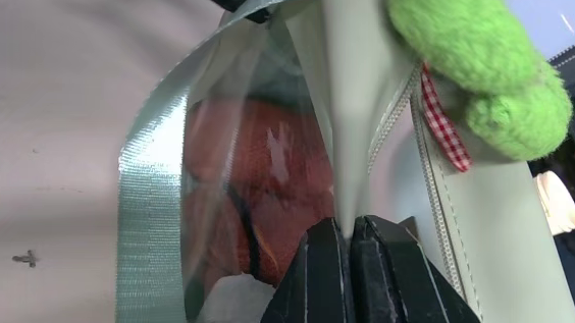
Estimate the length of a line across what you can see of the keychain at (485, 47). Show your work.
Actual span ≈ 2.5 cm
Endpoints: (445, 78), (520, 22)
Span in the image = sqrt((520 - 445)^2 + (78 - 22)^2) = 94 px
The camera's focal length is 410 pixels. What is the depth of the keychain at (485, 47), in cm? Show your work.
Distance = focal length * actual span / span in the image = 410 * 2.5 / 94 = 10.9 cm
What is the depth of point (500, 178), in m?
0.122
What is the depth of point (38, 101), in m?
0.201
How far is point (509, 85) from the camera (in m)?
0.113
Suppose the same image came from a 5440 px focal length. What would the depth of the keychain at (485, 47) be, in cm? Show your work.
Distance = focal length * actual span / span in the image = 5440 * 2.5 / 94 = 144.7 cm
